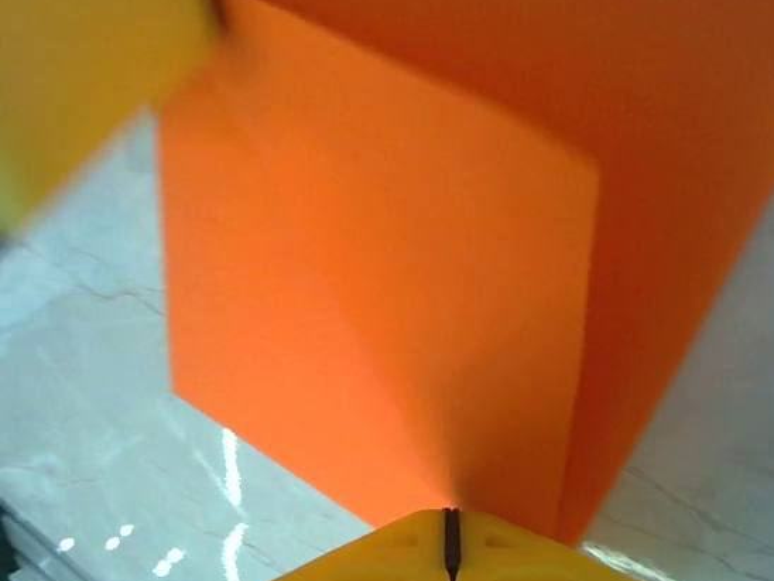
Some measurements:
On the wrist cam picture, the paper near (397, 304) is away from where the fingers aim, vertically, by 3.8 cm up.
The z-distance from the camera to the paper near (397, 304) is 8.7 cm.
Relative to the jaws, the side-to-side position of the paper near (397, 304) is 0.9 cm left.
